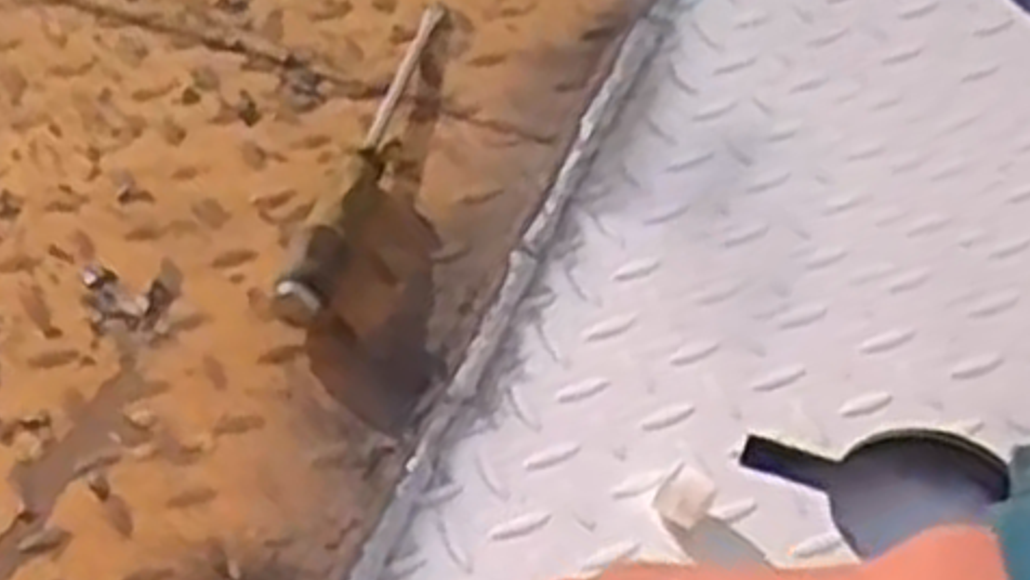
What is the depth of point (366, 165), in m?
0.808
